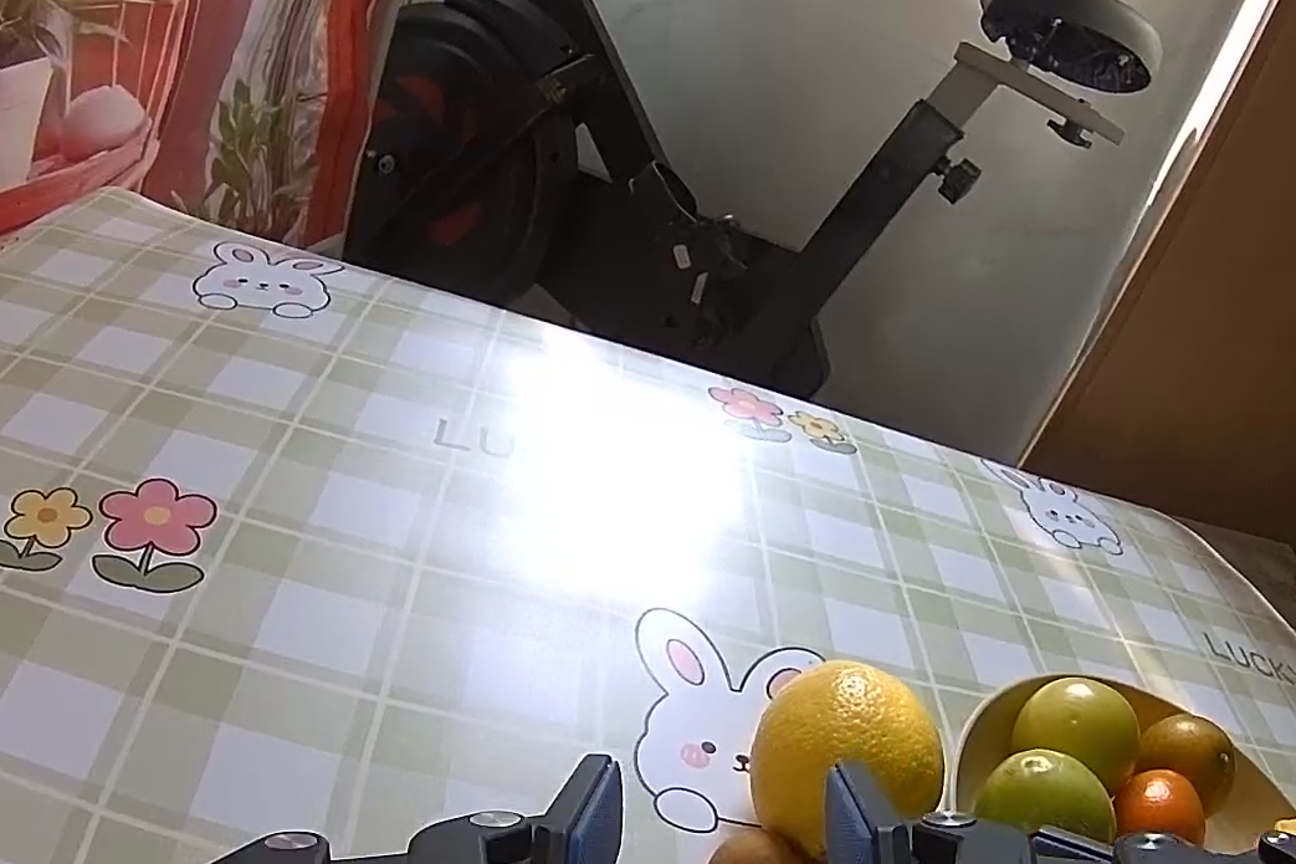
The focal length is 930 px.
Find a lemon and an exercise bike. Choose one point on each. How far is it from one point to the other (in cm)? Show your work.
Lemon: pixel (844, 709), depth ≈ 23.4 cm
Exercise bike: pixel (477, 198), depth ≈ 110.3 cm
Gap across the image ≈ 60.5 cm
Depth gap = 110.3 - 23.4 = 86.9 cm
Distance = √(gap across the image² + depth gap²) = √(60.5² + 86.9²) = 105.9 cm
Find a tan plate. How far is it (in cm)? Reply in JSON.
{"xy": [1258, 804], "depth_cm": 32.1}
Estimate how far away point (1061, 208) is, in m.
1.210
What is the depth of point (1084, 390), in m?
0.662
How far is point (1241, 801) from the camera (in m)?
0.325
